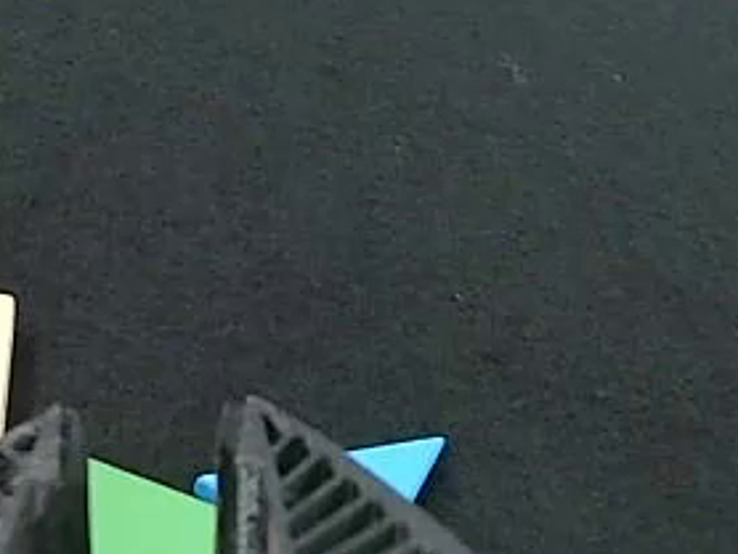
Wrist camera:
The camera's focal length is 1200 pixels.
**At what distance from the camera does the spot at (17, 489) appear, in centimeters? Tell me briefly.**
The depth of the spot at (17, 489) is 11.2 cm.

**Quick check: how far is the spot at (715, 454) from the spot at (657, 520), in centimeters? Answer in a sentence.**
distance from the spot at (715, 454) to the spot at (657, 520) is roughly 2.2 cm

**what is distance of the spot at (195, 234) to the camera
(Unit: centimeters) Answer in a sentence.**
The distance between the camera and the spot at (195, 234) comes out to 26.4 cm.

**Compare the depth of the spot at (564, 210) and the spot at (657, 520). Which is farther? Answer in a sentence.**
Of the spot at (564, 210) and the spot at (657, 520), the more distant from the viewpoint is the spot at (564, 210).

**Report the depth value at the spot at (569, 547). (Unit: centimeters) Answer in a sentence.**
Seen from the camera, the spot at (569, 547) lies at a depth of 23.7 cm.

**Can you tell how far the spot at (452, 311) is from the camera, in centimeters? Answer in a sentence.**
The camera is separated from the spot at (452, 311) by 26.7 cm.

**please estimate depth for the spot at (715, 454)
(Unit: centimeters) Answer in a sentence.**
The camera sees the spot at (715, 454) at a depth of 25.8 cm.

